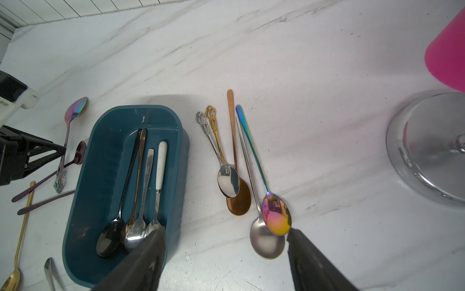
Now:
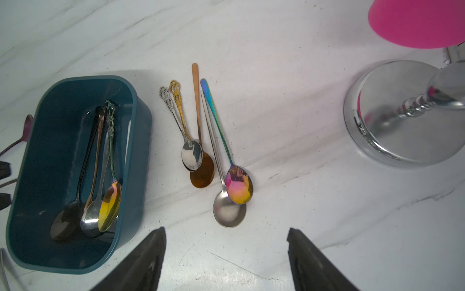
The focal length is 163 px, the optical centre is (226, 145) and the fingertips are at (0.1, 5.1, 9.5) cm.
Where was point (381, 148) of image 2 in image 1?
[429, 183]
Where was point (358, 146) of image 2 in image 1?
[403, 180]
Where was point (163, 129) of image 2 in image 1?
[199, 153]
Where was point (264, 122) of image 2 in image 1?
[300, 150]
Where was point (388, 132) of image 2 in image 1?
[435, 166]
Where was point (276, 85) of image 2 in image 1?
[313, 113]
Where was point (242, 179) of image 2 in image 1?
[280, 211]
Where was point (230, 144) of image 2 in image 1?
[265, 171]
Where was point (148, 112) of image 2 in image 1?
[186, 137]
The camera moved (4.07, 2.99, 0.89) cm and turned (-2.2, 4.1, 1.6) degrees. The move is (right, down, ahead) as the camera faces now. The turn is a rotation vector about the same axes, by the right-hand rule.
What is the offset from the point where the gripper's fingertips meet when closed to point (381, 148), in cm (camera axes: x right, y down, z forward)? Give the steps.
Match in image 1: (429, 183)
Lens distortion: small
Corrected for the turn = (429, 183) rotated by (2.2, -4.1, -1.6) degrees = (401, 169)
Shift in y = 169 - 148 = 21 px
Pixels from centre = 169 - 145 = 24 px
Depth = (focal length * move down - pixels from centre * move ahead) / shift = (163 * 2.99 - 24 * 0.89) / 21 = (487.37 - 21.36) / 21 = 466.01 / 21 = 22.2 cm
Right of the camera ≈ 21.3 cm
Down from the camera ≈ 0.3 cm
Offset = (right, down, depth) - fingertips = (21.3, 0.3, 22.2) - (0.1, 5.1, 9.5) = (21.2, -4.8, 12.7) cm
Between the fingers? no
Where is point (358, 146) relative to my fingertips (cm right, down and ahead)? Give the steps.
Match in image 1: (403, 180)
Lens distortion: small
Corrected for the turn = (403, 180) rotated by (2.2, -4.1, -1.6) degrees = (379, 167)
Shift in x = 379 - 358 = 21 px
Pixels from centre = 379 - 226 = 153 px
Depth = (focal length * move right - pixels from centre * move ahead) / shift = (163 * 4.07 - 153 * 0.89) / 21 = (663.41 - 136.17) / 21 = 527.24 / 21 = 25.1 cm
Right of the camera = (x - centre x) * depth / focal length = (358 - 226) * 25.1 / 163 = 20.3 cm
Down from the camera = (y - centre y) * depth / focal length = (146 - 145) * 25.1 / 163 = 0.2 cm
Offset = (right, down, depth) - fingertips = (20.3, 0.2, 25.1) - (0.1, 5.1, 9.5) = (20.2, -4.9, 15.6) cm
Between the fingers? no
